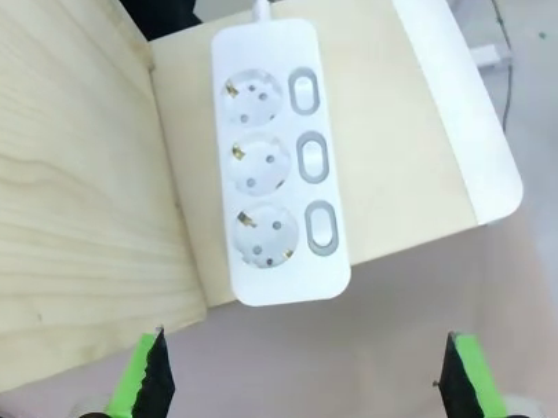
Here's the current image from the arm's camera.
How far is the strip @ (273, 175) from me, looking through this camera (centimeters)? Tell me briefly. The camera is 29.5 centimetres from the strip @ (273, 175).
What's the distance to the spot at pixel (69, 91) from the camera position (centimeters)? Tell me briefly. It's 18.7 centimetres away.
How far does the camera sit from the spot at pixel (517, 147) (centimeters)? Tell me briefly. That's 127.9 centimetres.
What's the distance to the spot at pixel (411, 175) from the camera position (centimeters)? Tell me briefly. About 32.6 centimetres from the camera.
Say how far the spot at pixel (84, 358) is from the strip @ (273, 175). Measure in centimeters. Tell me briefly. ~17.7 centimetres
